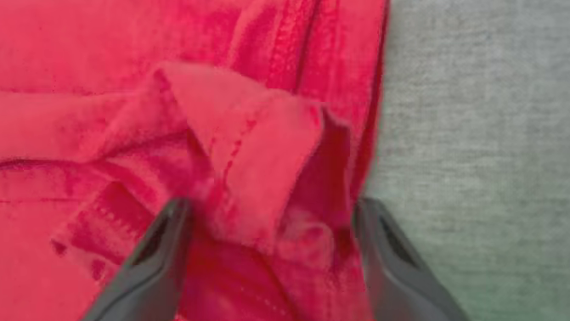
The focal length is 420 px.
estimated depth of the spot at (x=496, y=50)	4.2 in
distance camera to the spot at (x=236, y=302)	3.8 in
farther one between the spot at (x=471, y=101) and the spot at (x=86, y=12)	the spot at (x=86, y=12)
measured distance the spot at (x=496, y=50) to the spot at (x=248, y=256)	3.2 in
depth of the spot at (x=248, y=256)	4.3 in
